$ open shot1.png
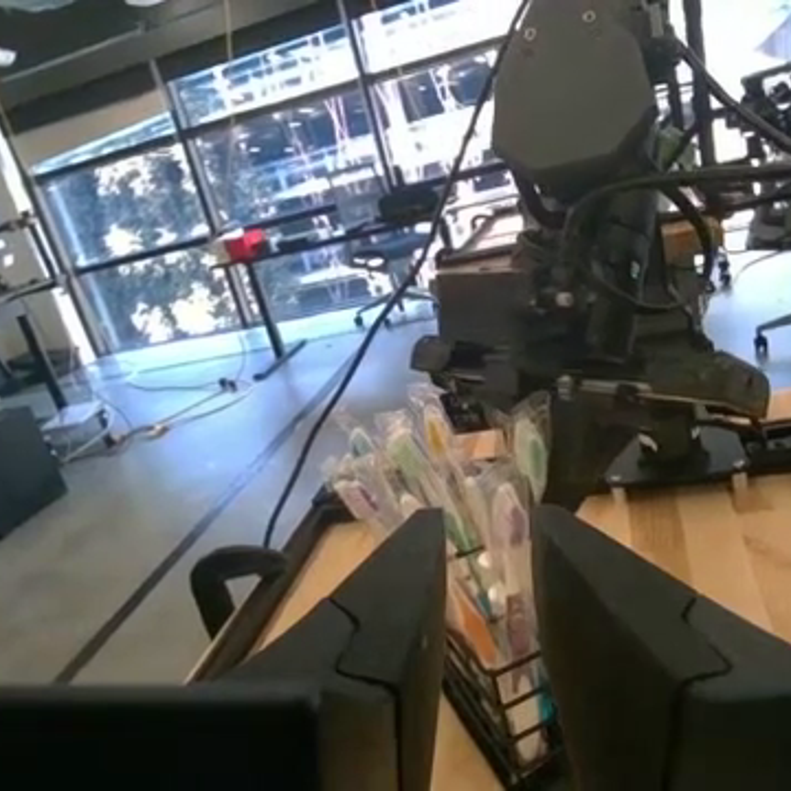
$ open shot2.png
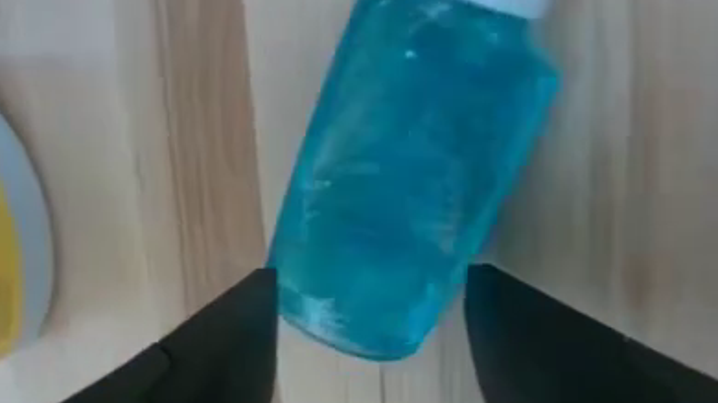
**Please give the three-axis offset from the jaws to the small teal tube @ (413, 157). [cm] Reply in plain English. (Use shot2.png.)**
0.4 centimeters to the right, 2.6 centimeters up and 0.6 centimeters back, relative to the hand.

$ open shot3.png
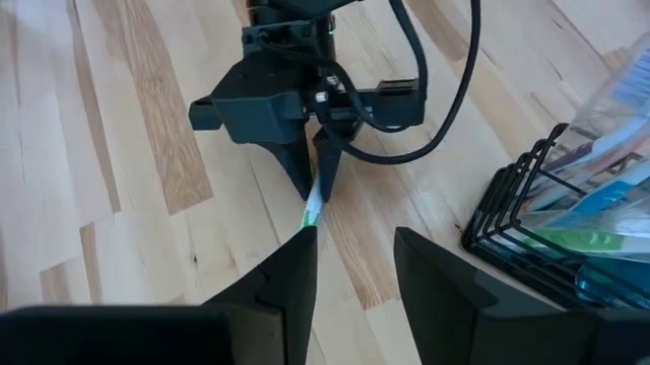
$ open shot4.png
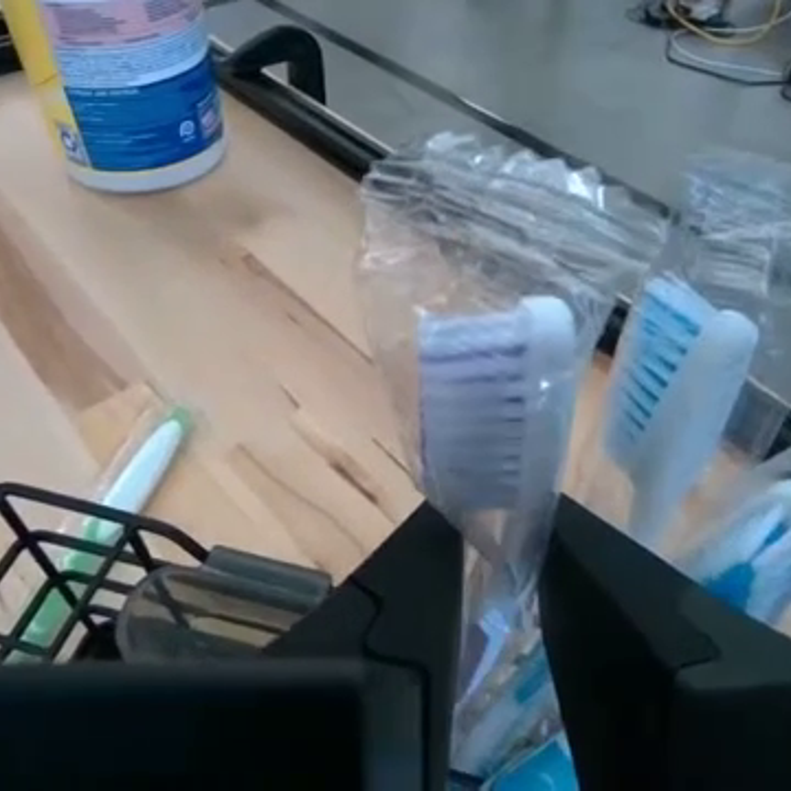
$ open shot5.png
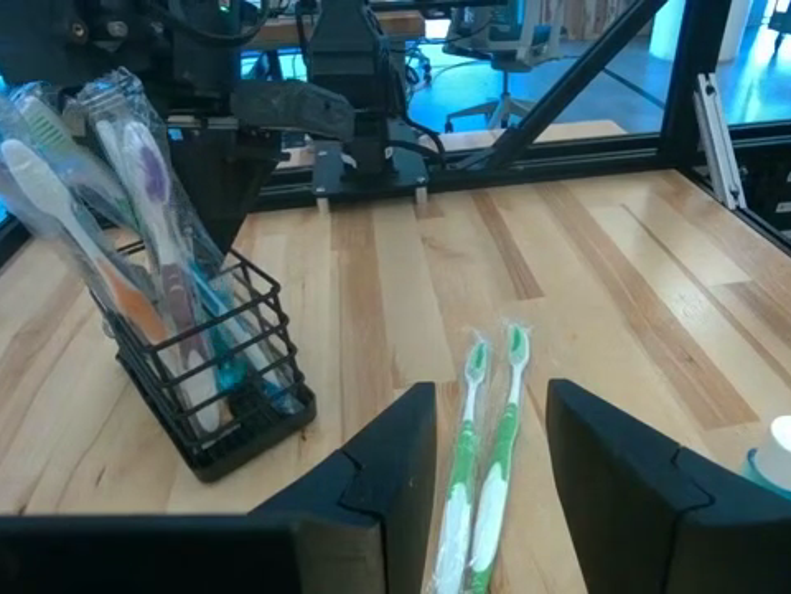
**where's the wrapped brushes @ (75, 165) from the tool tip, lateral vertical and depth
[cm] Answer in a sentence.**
Move 16.8 centimeters to the left, 3.3 centimeters up and 13.2 centimeters forward.

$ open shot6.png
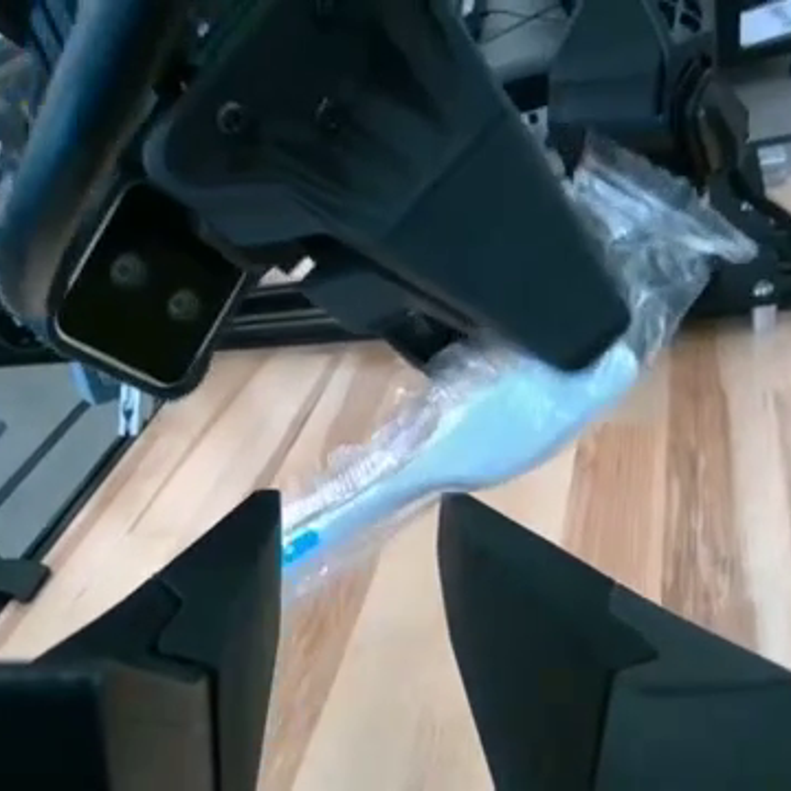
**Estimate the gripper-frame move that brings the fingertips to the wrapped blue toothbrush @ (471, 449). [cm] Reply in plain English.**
Looks like 1.7 centimeters to the right, 1.0 centimeters up and 0.4 centimeters forward.

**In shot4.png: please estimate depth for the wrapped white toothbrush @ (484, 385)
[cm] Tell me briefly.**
Approximately 8.5 centimeters.

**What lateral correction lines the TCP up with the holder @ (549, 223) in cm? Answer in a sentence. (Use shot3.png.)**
That's 11.7 centimeters to the right.

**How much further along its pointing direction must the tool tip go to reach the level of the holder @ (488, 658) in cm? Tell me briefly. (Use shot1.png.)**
20.8 centimeters in the pointing direction.

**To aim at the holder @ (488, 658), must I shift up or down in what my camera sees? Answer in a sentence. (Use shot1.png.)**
That's a move down.

